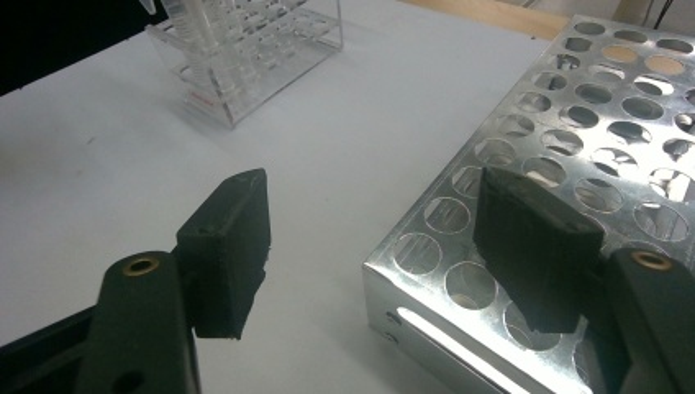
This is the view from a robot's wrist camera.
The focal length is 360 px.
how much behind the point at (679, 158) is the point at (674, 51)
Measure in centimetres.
Approx. 4.9 cm.
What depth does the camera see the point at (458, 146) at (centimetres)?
Approx. 27.9 cm.
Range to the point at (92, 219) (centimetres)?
Approx. 26.4 cm.
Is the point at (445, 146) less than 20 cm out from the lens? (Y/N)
N.
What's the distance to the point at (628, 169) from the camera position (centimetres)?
Approx. 16.0 cm.
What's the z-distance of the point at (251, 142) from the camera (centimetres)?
Approx. 30.2 cm.
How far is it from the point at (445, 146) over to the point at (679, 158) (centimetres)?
Approx. 14.2 cm.
